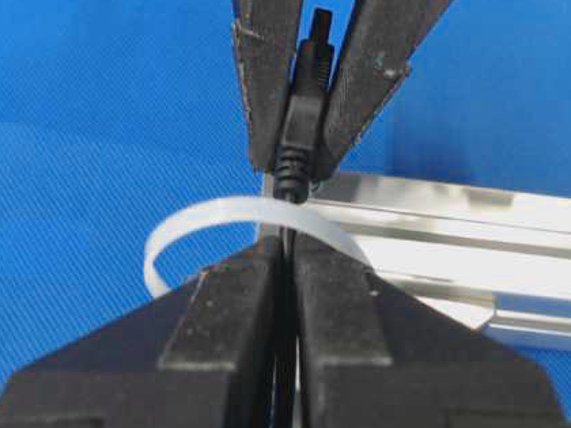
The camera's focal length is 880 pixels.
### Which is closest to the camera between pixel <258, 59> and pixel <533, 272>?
Pixel <258, 59>.

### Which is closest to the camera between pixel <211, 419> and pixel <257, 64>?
Pixel <211, 419>.

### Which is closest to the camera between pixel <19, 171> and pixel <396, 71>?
Pixel <396, 71>.

